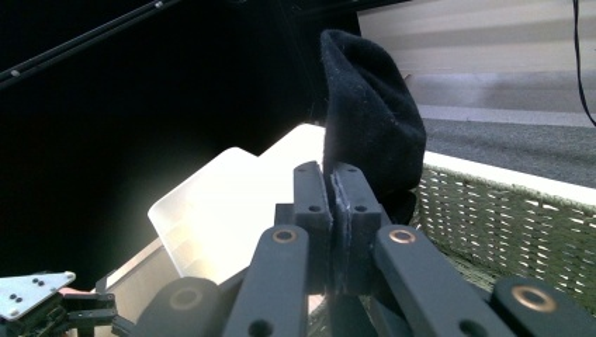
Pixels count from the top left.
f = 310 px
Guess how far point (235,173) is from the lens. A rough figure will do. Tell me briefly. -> The camera is 59cm from point (235,173).
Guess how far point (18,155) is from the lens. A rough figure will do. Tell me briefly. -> The camera is 104cm from point (18,155).
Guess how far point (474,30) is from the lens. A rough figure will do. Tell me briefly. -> The camera is 126cm from point (474,30).
